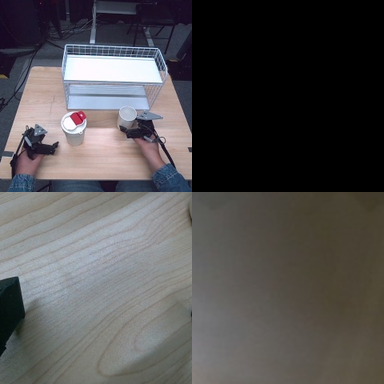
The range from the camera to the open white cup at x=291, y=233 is 4 centimeters.
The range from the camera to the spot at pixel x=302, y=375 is 7 centimeters.
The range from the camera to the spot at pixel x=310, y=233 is 4 centimeters.
